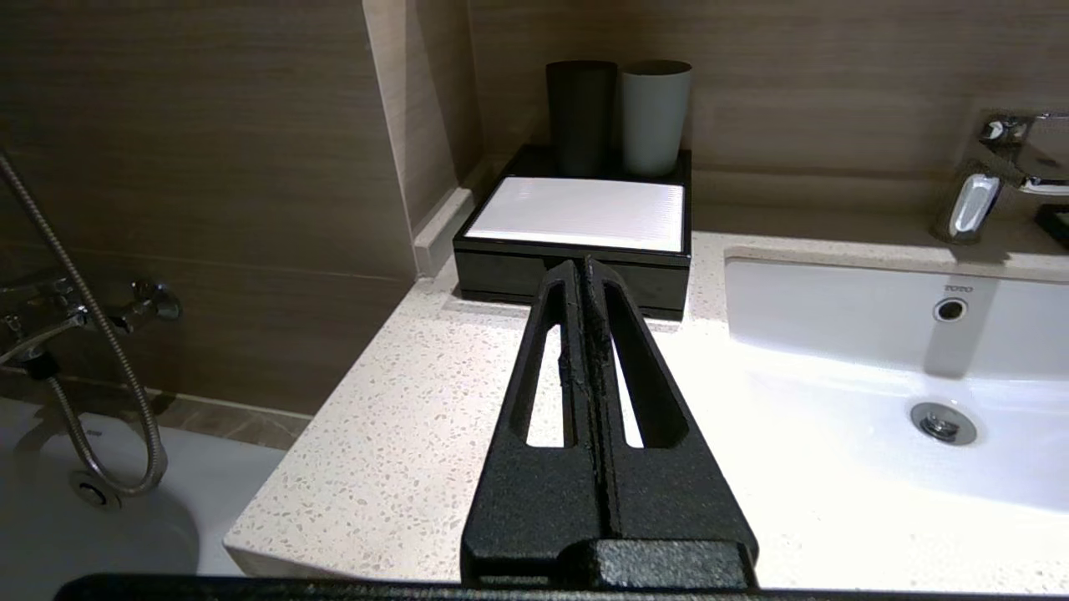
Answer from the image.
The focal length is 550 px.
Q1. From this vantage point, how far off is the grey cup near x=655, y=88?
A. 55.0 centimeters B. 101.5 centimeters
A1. A

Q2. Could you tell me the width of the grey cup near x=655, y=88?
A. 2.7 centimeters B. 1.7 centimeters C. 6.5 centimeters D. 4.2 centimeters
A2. C

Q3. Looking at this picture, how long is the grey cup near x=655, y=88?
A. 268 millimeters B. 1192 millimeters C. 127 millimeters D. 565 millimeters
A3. C

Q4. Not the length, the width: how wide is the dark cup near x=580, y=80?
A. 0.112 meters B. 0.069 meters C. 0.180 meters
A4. B

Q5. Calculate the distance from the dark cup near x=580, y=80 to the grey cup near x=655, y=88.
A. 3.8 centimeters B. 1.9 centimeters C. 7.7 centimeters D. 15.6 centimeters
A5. C

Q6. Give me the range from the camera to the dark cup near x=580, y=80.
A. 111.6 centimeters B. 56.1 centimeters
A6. B

